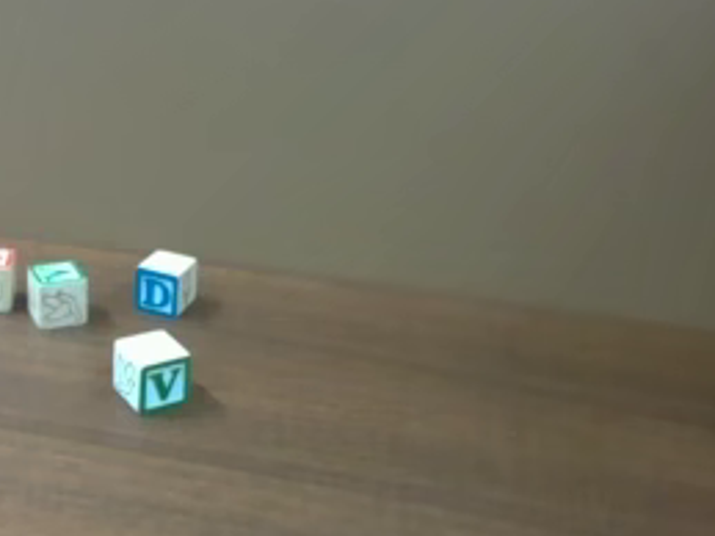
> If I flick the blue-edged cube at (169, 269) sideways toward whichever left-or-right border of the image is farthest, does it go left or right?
right
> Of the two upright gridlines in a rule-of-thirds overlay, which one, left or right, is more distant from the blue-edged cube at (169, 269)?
right
